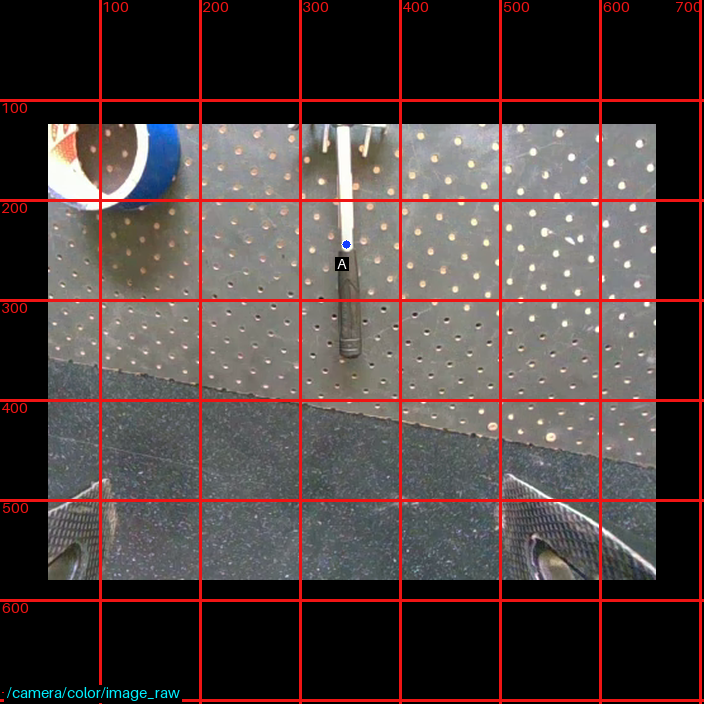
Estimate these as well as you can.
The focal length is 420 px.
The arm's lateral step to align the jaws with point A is 0.9 inches to the right.
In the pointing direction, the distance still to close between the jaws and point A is 9.1 inches.
